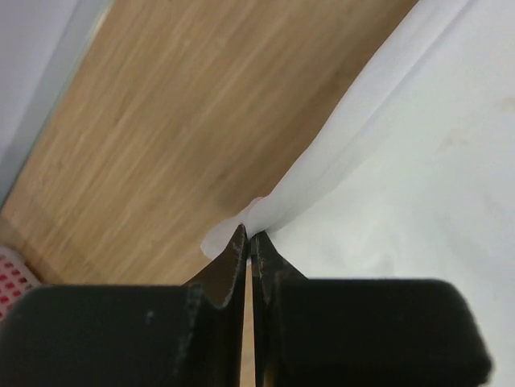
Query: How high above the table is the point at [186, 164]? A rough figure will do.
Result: It's 0.00 m up.
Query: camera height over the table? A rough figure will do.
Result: It's 0.22 m up.
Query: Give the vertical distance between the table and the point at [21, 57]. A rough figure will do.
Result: Its height is 0.02 m.
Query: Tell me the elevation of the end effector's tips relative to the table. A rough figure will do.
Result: I'd estimate 0.09 m.
